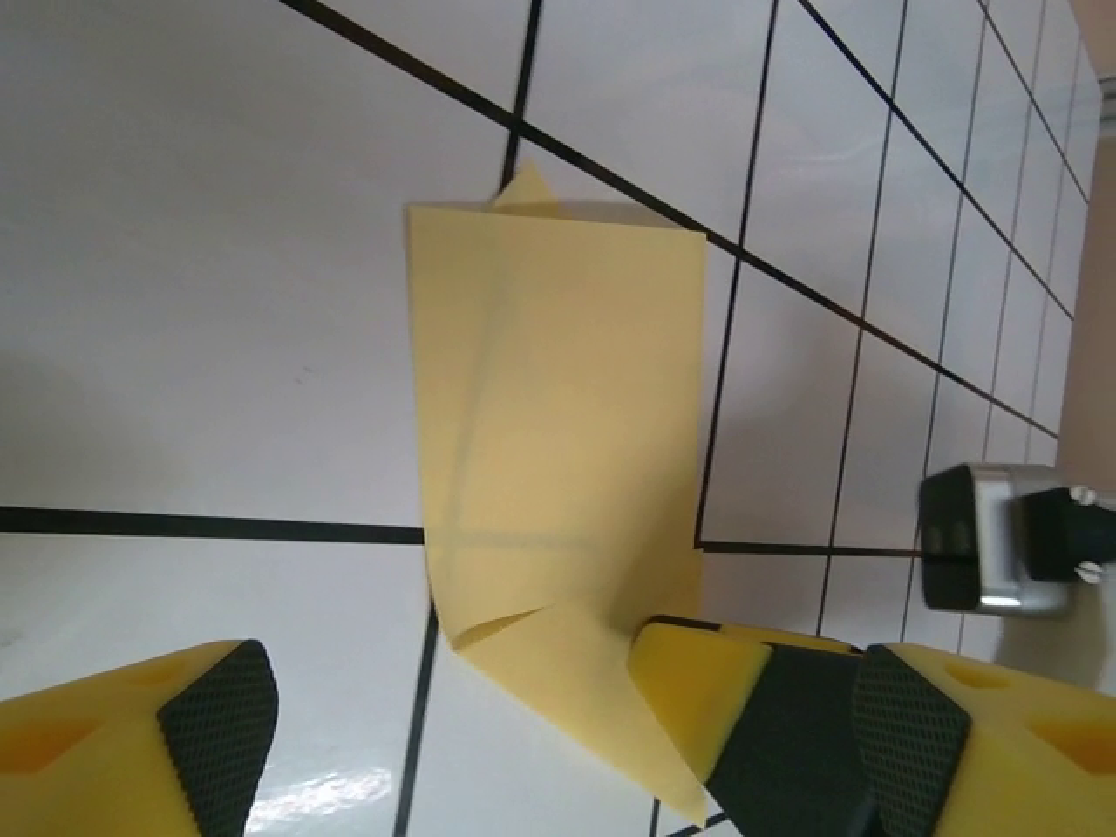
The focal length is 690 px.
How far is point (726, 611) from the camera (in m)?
0.245
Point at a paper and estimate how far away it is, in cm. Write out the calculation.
Position in the image: (555, 323)
Edge pixels: (556, 203), (556, 722)
Size in the image = 722 − 203 = 519 px
Actual size ≈ 14.0 cm
Distance from the camera = focal length × actual size ÷ size in the image = 690 × 14.0 ÷ 519 = 18.6 cm
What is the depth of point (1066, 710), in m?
0.071
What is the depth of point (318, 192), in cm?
13.5
